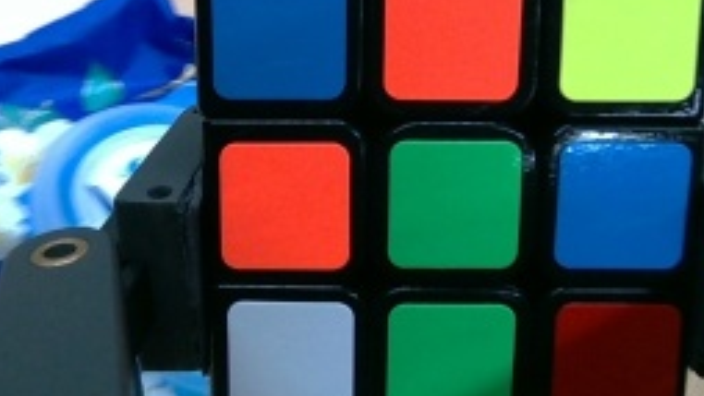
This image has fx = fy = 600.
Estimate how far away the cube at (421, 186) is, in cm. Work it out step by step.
Physical size ≈ 5.5 cm
Opposite edges: (203, 186), (699, 186)
Apparent size = 699 - 203 = 496 px
Depth = focal length * physical size / apparent size = 600 * 5.5 / 496 = 6.7 cm
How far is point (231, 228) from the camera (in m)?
0.07
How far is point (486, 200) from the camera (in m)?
0.07
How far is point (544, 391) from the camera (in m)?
0.07
